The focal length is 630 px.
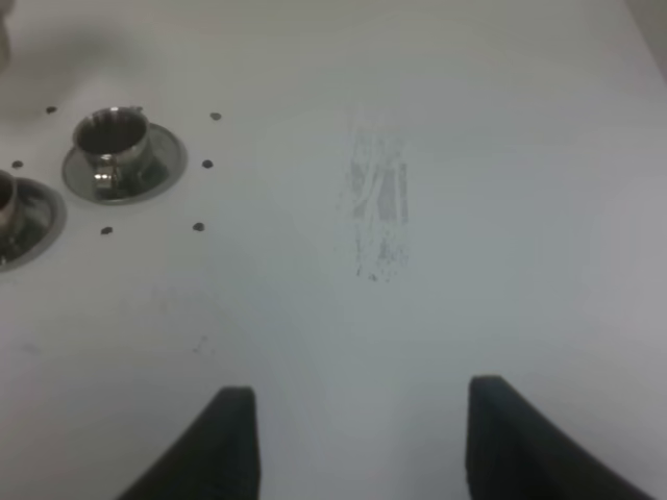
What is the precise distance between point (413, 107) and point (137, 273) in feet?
0.859

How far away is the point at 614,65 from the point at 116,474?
1.842 feet

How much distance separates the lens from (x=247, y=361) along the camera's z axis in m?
0.380

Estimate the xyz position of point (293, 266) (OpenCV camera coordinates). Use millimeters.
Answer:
(-26, 8, 425)

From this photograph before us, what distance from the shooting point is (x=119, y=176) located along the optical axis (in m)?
0.468

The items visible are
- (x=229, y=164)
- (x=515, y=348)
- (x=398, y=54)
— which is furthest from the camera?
(x=398, y=54)

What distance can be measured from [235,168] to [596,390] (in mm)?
298

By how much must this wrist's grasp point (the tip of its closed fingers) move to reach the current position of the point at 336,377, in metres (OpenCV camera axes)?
(-0.002, 0.042, 0.251)

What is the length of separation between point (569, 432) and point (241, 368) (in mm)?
188

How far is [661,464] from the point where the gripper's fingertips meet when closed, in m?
0.051

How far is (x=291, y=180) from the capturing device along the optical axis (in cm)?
47.8

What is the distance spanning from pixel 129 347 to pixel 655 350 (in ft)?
1.034

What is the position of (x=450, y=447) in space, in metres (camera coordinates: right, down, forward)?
(0.064, 0.104, 0.341)

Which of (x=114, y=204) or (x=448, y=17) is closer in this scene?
(x=114, y=204)

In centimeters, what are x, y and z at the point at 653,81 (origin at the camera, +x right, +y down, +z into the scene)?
(27.2, -14.5, 53.4)

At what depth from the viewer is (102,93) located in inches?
21.91

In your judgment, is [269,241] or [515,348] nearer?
[515,348]

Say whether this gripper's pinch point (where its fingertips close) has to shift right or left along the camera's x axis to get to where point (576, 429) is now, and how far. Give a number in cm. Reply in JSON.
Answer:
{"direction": "right", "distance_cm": 12.8}

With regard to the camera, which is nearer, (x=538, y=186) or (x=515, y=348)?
(x=515, y=348)

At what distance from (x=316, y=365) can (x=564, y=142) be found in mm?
269

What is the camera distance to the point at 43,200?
0.466m

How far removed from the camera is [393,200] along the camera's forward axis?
460 mm

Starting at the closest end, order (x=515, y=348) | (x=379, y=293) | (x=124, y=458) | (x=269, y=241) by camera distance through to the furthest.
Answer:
1. (x=124, y=458)
2. (x=515, y=348)
3. (x=379, y=293)
4. (x=269, y=241)

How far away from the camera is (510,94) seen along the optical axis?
20.97 inches

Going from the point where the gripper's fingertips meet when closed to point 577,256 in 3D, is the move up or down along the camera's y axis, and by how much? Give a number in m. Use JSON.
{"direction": "up", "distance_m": 0.029}

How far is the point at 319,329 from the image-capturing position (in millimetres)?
392

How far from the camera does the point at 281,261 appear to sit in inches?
16.86
